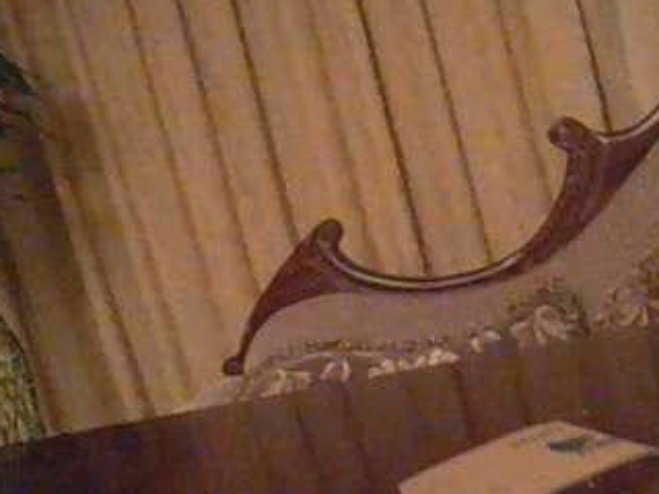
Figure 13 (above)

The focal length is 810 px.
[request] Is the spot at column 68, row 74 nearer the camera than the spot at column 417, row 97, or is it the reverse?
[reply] The spot at column 417, row 97.
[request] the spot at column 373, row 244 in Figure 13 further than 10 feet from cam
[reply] No.
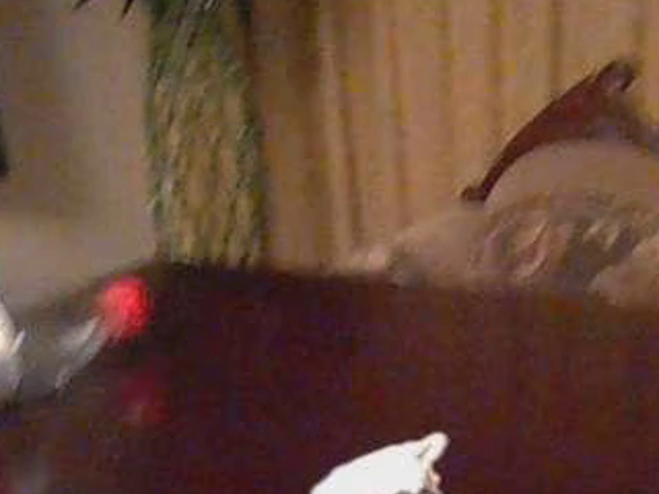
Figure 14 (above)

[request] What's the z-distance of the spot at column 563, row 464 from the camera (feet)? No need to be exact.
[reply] 1 foot.
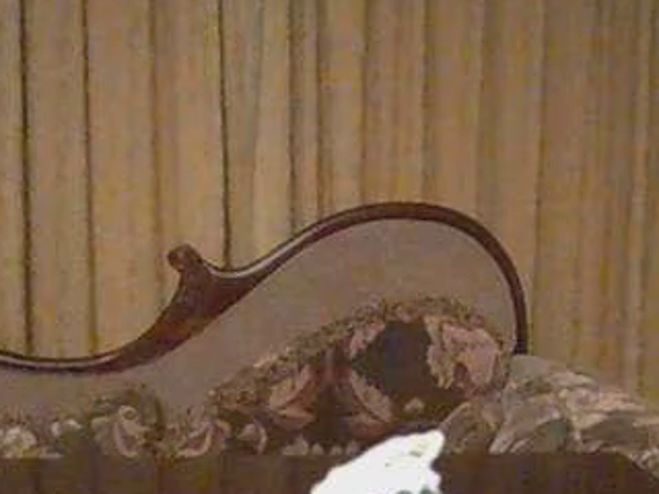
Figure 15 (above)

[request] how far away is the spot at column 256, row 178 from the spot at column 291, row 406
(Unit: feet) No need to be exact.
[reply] 3 feet.
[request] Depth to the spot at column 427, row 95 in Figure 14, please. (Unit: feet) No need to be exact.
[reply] 8 feet.
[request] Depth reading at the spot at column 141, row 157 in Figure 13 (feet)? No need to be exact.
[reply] 8 feet.
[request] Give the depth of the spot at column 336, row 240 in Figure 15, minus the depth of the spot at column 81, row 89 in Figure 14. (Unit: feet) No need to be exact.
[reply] -3 feet.
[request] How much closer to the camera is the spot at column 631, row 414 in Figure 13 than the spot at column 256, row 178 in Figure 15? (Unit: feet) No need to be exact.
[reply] 7 feet.
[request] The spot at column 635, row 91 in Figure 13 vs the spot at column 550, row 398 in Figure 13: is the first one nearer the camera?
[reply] No.
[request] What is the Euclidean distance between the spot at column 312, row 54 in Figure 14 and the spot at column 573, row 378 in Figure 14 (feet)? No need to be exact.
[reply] 7 feet.
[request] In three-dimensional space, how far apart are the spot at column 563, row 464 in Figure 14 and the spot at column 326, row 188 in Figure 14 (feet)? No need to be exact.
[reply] 8 feet.
